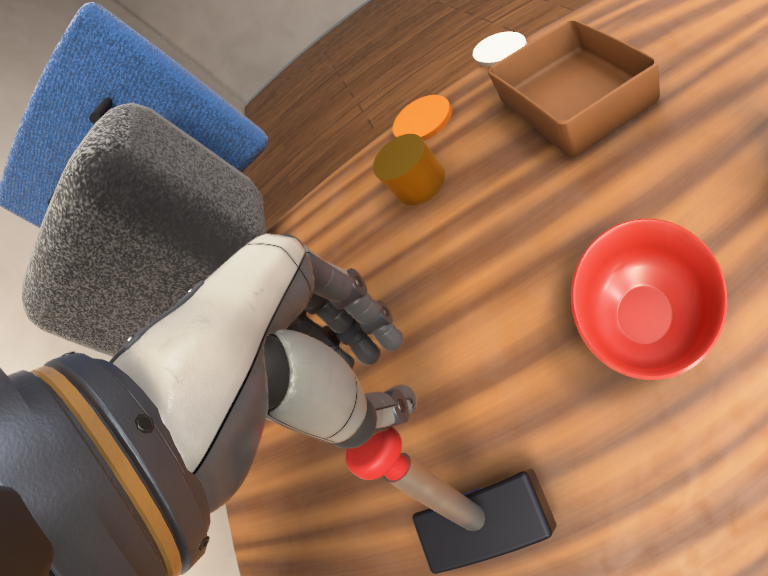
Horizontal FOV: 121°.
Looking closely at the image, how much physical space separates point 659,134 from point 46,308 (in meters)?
0.780

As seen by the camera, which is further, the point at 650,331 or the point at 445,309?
the point at 445,309

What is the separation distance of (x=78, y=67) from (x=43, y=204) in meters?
0.305

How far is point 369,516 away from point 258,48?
426.8cm

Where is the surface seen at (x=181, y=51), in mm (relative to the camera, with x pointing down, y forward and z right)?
(-2539, 2884, -2174)

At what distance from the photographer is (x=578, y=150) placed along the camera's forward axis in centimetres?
29.4

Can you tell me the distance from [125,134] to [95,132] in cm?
4.2

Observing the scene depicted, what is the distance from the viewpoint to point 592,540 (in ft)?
0.595

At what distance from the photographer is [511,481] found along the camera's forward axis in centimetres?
19.7

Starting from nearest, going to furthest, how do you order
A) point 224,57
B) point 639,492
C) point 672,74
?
point 639,492
point 672,74
point 224,57

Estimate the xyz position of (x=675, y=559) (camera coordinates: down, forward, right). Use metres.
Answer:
(0.186, 0.139, 0.199)

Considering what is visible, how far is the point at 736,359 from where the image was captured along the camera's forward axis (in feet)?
0.550

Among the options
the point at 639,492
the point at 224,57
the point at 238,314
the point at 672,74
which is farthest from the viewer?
the point at 224,57

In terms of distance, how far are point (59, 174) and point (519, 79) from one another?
2.571ft

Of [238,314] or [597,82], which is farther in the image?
[597,82]

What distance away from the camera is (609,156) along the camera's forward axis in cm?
28.2

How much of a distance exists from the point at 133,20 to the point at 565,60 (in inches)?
162.52

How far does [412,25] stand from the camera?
221.9cm

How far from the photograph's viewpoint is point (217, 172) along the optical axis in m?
0.454

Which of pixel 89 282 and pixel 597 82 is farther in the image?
pixel 89 282

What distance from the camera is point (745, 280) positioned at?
7.01 inches

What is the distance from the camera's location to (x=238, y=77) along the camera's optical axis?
337.4 cm

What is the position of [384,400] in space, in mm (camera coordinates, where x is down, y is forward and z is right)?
(47, 147, 0)
